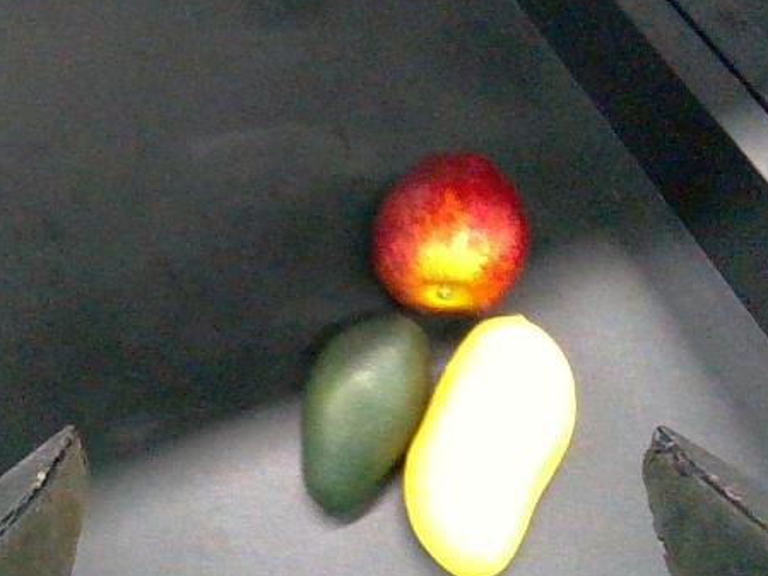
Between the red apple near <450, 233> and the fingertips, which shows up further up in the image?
the red apple near <450, 233>

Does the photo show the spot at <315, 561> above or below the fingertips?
below

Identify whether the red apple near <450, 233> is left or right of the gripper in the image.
right

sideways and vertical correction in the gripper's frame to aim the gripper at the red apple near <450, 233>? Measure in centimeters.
right by 6.3, down by 6.6

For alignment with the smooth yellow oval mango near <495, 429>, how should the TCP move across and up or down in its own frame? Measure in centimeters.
right by 8.0, down by 13.5

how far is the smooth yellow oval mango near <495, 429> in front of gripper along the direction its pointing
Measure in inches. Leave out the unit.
6.2

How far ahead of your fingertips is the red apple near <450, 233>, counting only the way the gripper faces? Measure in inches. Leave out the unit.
8.4

